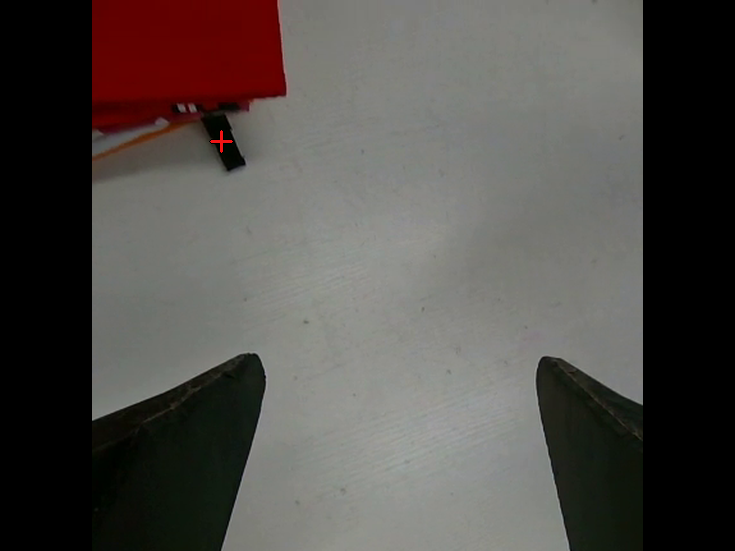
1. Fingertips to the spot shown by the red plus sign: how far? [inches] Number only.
11.4
